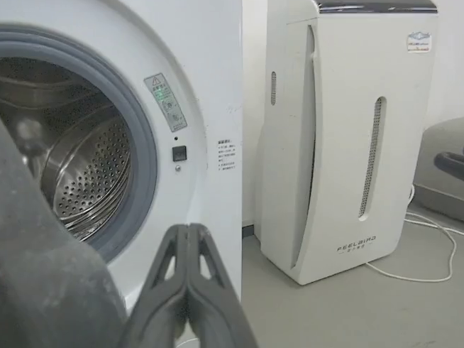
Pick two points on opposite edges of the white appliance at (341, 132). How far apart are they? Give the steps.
True span: about 40.7 cm
Endpoints: (263, 127), (420, 137)
Apparent span = sqrt((420 - 263)^2 + (137 - 127)^2) = 157 px
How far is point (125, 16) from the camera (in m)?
0.409
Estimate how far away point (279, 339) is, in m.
0.805
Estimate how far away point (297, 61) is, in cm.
76.5
